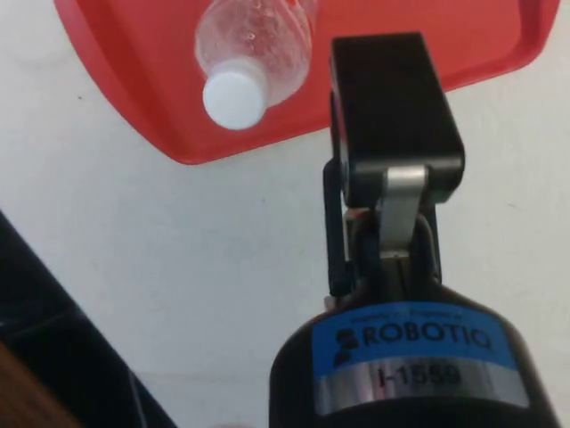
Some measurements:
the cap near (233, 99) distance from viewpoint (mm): 260
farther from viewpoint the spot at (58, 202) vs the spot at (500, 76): spot at (58, 202)
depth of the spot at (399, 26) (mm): 456
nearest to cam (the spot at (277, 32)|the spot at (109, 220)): spot at (277, 32)
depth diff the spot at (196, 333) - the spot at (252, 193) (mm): 145
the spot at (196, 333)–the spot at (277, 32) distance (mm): 504
